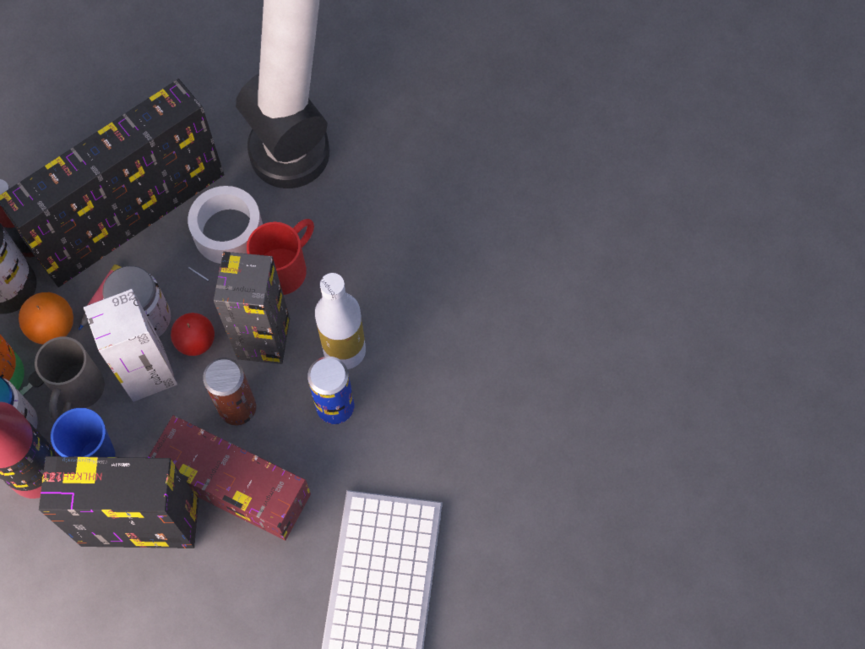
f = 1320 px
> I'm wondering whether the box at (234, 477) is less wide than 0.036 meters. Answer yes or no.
No
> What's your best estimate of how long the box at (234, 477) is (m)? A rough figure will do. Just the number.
0.2
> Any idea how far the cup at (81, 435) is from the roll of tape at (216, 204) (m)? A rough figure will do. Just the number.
0.4
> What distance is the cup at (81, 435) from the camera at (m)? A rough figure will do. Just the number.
1.8
